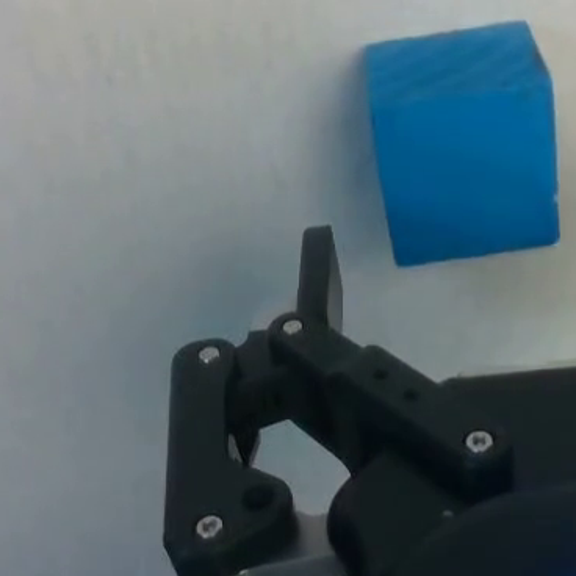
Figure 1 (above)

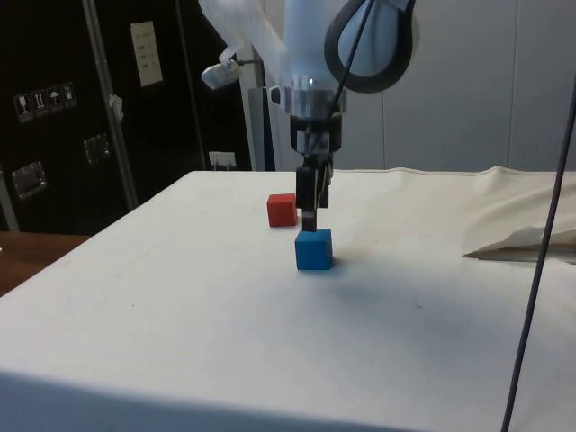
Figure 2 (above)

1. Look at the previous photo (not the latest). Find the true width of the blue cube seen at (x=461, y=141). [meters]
0.048 metres
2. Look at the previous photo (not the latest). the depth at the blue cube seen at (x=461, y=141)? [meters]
0.256 metres
